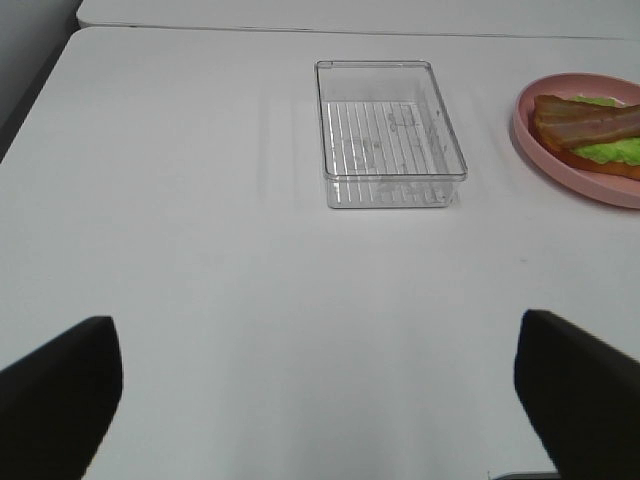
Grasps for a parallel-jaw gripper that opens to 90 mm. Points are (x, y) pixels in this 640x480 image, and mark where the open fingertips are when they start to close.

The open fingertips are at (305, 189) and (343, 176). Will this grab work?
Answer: Yes

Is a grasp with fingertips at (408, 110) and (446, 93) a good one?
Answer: Yes

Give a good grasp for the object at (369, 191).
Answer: [[419, 153], [467, 150]]

